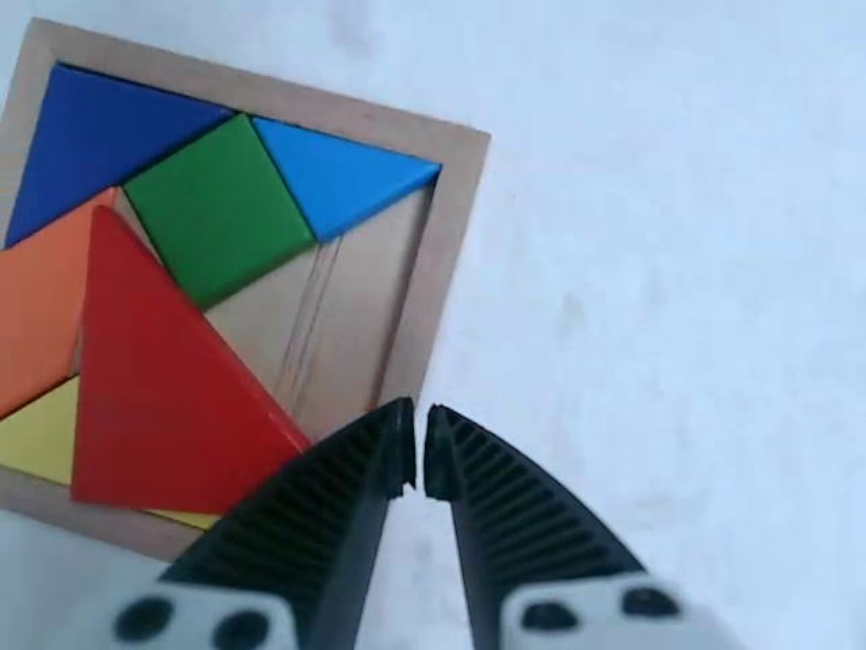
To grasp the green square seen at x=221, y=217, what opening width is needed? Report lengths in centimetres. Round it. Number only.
4
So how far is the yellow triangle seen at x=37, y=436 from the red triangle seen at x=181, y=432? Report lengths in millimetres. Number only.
40
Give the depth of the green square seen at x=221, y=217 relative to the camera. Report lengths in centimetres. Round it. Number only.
15
